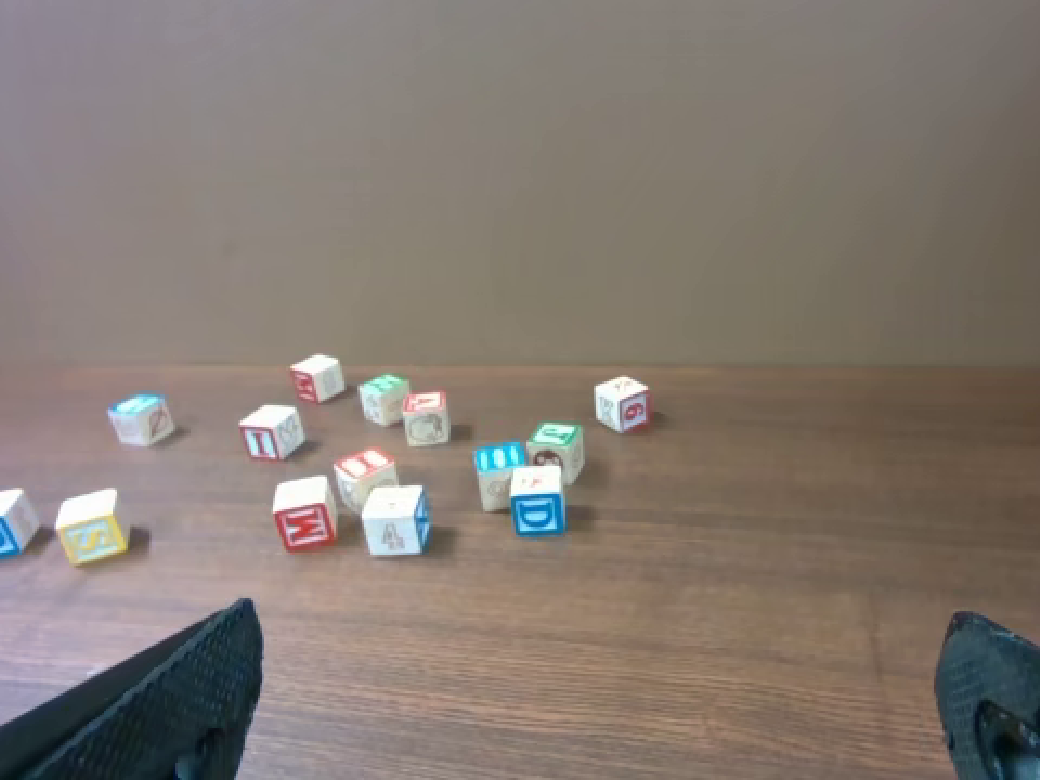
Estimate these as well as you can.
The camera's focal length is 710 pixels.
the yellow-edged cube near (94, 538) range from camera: 42.1cm
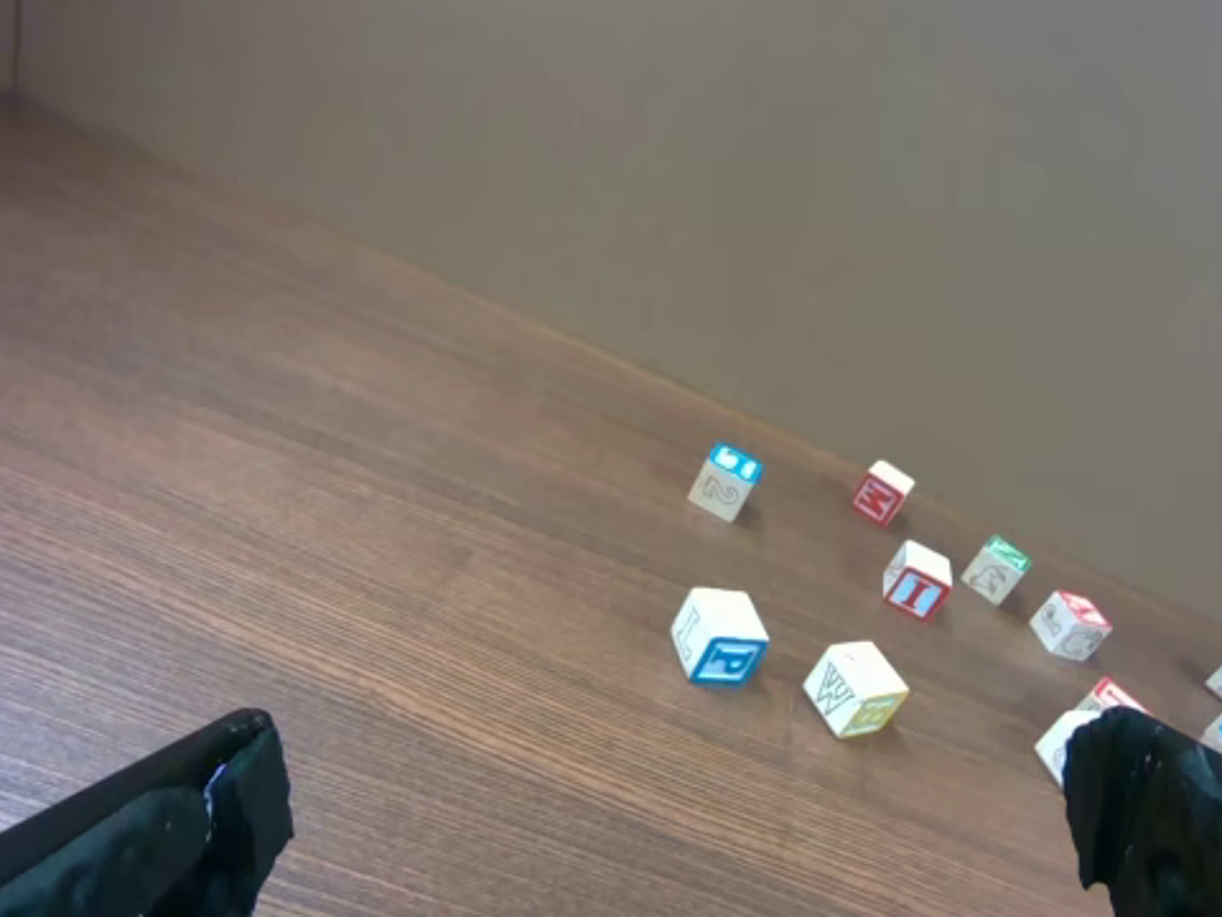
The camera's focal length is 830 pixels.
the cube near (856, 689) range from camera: 36.6cm
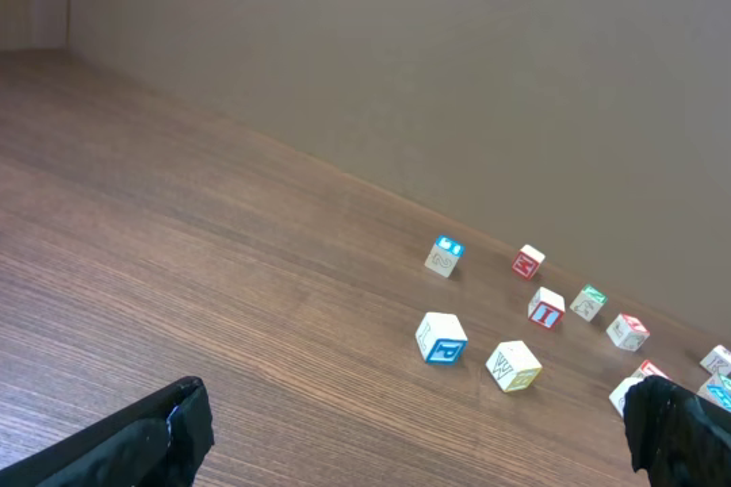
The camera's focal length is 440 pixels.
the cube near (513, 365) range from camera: 36.6cm
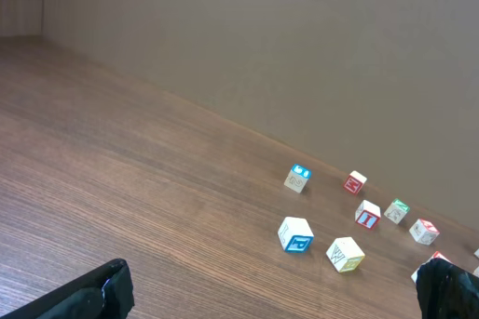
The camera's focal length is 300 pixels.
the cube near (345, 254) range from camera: 36.5cm
